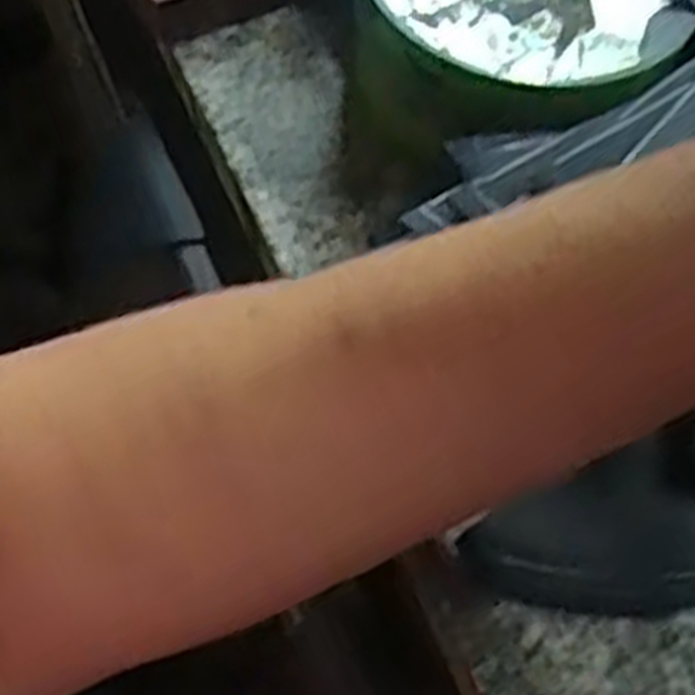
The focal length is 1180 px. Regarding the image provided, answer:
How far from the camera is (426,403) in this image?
0.248m

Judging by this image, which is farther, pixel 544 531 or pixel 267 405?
pixel 544 531

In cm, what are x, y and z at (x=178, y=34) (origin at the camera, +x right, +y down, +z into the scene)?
(-5.8, -10.8, 39.8)

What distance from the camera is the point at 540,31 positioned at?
337 millimetres

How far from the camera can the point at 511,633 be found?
0.296 metres

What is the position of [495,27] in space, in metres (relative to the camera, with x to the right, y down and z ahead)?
(0.043, -0.092, 0.336)

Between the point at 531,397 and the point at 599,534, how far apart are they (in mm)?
78

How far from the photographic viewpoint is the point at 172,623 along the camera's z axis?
0.916 feet

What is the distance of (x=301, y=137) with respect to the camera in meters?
0.381

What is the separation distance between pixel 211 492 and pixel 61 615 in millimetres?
52

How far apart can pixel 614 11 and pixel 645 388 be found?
0.146m

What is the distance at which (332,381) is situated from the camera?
248 millimetres

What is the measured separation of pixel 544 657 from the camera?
0.965 ft

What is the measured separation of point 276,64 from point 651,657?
0.727 feet

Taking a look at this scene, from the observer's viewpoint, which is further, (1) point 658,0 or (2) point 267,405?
(1) point 658,0

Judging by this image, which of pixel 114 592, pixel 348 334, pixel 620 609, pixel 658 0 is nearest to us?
pixel 348 334

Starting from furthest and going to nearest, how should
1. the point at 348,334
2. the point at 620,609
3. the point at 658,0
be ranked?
1. the point at 658,0
2. the point at 620,609
3. the point at 348,334

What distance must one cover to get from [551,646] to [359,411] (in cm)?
8.8

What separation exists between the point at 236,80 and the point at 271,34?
2.7cm

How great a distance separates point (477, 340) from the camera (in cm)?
24.1

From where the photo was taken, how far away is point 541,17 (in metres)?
0.340

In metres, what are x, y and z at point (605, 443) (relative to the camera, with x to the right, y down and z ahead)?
(0.054, 0.020, 0.256)

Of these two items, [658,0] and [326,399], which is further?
[658,0]
